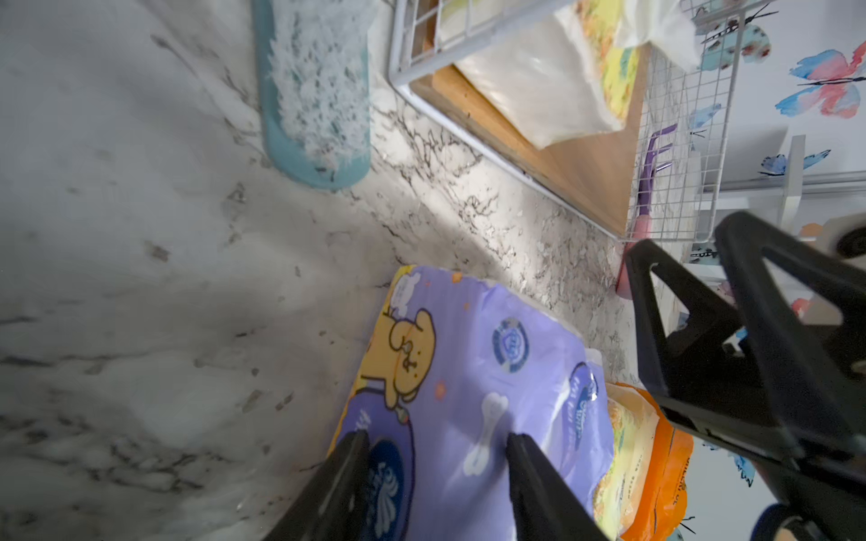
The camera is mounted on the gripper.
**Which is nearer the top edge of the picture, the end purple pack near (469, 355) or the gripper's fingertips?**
the end purple pack near (469, 355)

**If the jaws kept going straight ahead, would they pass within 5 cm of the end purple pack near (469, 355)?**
yes

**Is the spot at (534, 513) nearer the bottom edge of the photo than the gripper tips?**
yes

